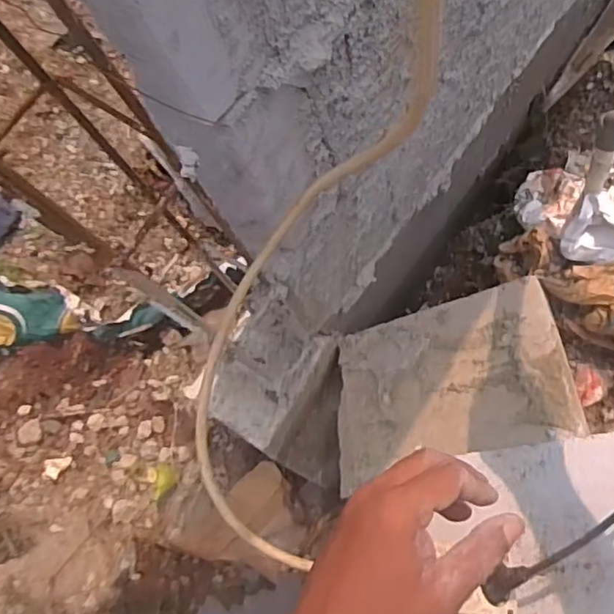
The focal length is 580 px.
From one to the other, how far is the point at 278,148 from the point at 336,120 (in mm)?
62

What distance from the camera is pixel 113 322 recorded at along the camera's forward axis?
2.816ft

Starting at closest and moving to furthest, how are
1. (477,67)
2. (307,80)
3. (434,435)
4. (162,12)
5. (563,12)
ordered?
1. (162,12)
2. (307,80)
3. (477,67)
4. (434,435)
5. (563,12)

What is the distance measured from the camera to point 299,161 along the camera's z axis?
1.495 feet

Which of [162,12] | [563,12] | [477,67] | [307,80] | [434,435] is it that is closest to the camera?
[162,12]

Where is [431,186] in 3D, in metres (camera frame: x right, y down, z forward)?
(0.171, -0.162, 0.736)

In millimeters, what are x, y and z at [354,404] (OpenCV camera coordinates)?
(70, 120, 757)

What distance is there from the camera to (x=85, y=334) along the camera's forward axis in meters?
0.862

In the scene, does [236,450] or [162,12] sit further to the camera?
[236,450]

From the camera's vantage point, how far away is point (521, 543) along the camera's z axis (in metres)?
0.569

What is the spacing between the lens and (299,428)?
815 millimetres

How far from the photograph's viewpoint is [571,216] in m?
0.666

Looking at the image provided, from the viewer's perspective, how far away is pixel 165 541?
81.8cm

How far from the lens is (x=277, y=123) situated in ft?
1.327

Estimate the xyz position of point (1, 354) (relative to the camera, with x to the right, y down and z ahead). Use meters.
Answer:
(-0.367, 0.050, 0.837)

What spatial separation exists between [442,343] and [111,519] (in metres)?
0.468

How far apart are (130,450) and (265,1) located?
2.192 ft

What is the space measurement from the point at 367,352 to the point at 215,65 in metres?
0.493

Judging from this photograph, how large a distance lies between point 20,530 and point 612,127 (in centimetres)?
80.7

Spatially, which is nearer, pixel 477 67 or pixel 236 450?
pixel 477 67

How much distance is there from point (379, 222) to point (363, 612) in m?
0.449

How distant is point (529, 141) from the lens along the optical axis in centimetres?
100.0
